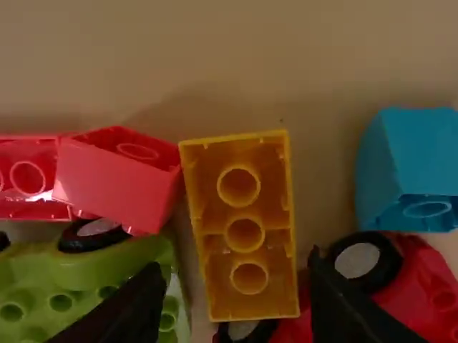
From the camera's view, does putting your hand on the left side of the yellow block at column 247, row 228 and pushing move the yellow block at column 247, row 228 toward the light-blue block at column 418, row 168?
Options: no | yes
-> yes
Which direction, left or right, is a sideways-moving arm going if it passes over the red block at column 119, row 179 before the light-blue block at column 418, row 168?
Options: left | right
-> right
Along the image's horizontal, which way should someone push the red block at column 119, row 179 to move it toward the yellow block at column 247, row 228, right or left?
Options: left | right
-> right
